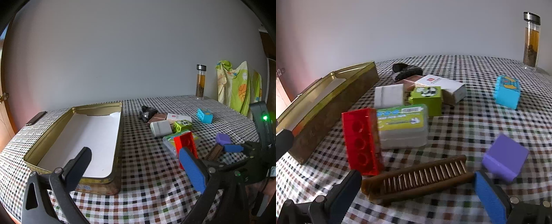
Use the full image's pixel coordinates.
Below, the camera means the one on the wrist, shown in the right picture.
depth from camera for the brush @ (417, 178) 9.6 cm
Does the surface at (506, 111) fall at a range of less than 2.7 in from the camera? No
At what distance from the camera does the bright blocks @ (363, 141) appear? 11.3 cm
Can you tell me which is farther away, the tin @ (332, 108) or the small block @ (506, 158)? The tin
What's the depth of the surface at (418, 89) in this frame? 18.5 cm
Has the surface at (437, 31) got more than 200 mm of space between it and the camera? Yes
